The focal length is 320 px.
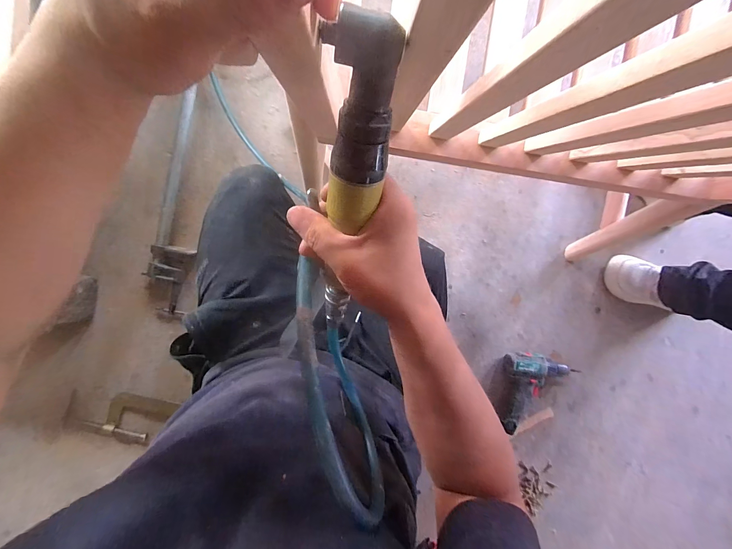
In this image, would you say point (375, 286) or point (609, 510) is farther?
point (609, 510)

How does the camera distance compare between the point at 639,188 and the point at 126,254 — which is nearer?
the point at 639,188

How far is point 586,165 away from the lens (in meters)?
0.436

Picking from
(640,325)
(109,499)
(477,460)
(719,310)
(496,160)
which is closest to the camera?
(109,499)

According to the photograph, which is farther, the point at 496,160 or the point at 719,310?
the point at 719,310

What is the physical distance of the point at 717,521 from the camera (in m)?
0.849

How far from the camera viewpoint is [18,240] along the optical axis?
0.600 ft

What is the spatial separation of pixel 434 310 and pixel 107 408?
0.877m

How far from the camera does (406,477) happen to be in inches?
16.06

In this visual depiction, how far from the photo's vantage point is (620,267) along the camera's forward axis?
784 mm

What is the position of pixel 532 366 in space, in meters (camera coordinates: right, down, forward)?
(0.406, 0.225, 0.775)

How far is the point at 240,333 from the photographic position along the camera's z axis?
0.470m

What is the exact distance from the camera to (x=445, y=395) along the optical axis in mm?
280

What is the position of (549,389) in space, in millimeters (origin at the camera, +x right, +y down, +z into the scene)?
(483, 303, 837)

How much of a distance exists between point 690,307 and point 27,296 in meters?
1.107

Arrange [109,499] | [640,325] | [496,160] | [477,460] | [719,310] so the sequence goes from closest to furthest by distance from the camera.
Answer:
[109,499]
[477,460]
[496,160]
[719,310]
[640,325]

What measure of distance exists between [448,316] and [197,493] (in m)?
0.688

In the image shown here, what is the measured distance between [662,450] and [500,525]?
923mm

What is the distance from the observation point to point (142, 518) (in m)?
0.191

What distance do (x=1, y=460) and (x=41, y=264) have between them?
0.958 metres

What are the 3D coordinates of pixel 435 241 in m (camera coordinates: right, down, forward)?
(0.174, -0.083, 0.800)

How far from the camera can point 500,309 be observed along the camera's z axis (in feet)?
2.694

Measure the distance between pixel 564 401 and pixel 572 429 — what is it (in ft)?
0.261
